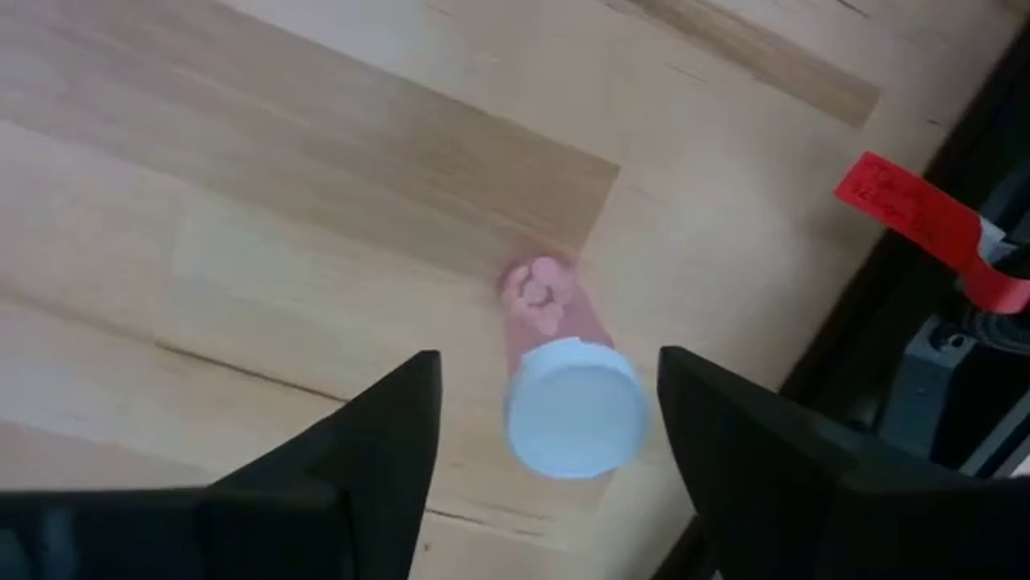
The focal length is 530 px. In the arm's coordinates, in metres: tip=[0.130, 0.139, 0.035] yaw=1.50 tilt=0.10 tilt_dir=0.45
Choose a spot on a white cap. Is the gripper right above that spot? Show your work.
White cap: pixel (560, 387)
Where the gripper would land: (561, 375)
Offset right in the picture ≈ -0.003 m
Offset up in the picture ≈ 0.009 m, after correcting for the viewing angle (in raw pixels, the point is below the landing spot)
Picture right, in the arm's axes = (cos(yaw), sin(yaw)) = (cos(1.50), sin(1.50)) = (0.071, 0.997)
Picture up, in the arm's axes = (-sin(yaw), cos(yaw)) = (-0.997, 0.071)
Move = offset right × picture right + offset up × picture up = -0.003 × (0.071, 0.997) + 0.009 × (-0.997, 0.071) = (-0.009, -0.002) m
Goal = tip + move = (0.130, 0.139) + (-0.009, -0.002) = (0.121, 0.137) m
Distance to move = √((-0.009)² + (-0.002)²) = 0.009 m
Lined up (within 0.02 m)? 0.009 < 0.02, so yes
